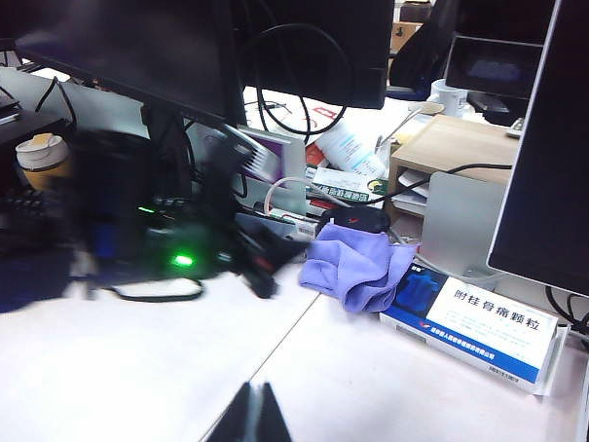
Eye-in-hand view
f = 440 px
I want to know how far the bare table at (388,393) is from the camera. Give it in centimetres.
The camera is 49.9 cm from the bare table at (388,393).
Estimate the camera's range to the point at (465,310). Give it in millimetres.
About 555 mm.
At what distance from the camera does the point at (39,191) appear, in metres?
Its depth is about 0.796 m.
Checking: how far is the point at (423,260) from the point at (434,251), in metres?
Close to 0.020 m.
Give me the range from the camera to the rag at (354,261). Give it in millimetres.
Looks like 623 mm.
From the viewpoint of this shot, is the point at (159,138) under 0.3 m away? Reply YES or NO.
NO.
